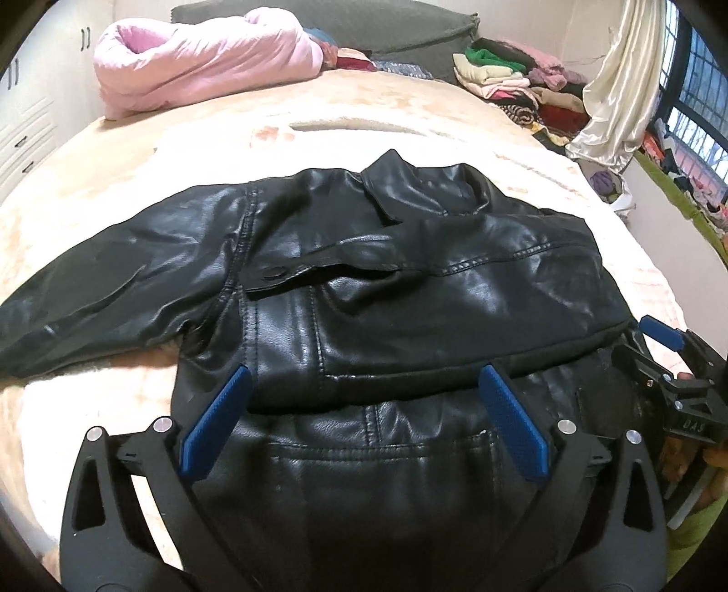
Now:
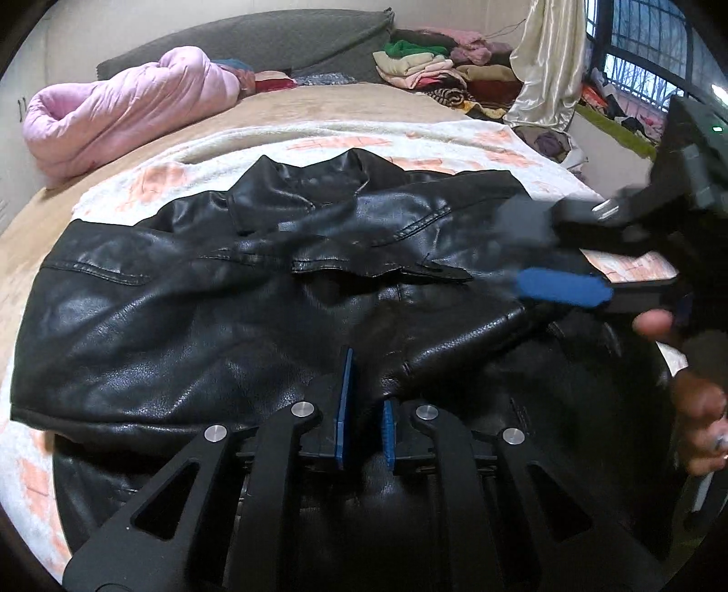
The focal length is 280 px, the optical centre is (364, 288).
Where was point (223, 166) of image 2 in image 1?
[334, 141]
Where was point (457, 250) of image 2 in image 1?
[550, 279]
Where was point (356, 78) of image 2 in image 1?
[433, 75]
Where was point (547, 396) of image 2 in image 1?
[591, 397]
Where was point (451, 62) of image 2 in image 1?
[527, 81]
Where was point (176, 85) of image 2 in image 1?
[269, 45]
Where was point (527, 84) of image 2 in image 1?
[594, 120]
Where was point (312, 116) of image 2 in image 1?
[404, 110]
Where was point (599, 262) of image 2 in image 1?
[634, 311]
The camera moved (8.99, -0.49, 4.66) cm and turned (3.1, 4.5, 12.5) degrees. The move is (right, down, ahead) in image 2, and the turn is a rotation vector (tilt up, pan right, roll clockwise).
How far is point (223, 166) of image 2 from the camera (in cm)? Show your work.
Same point in image 1: (334, 141)
Lens distortion: too large to triangulate
Depth ≈ 35.5 cm
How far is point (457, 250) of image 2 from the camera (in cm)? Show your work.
Same point in image 1: (550, 279)
Lens distortion: too large to triangulate
Depth ≈ 19.7 cm
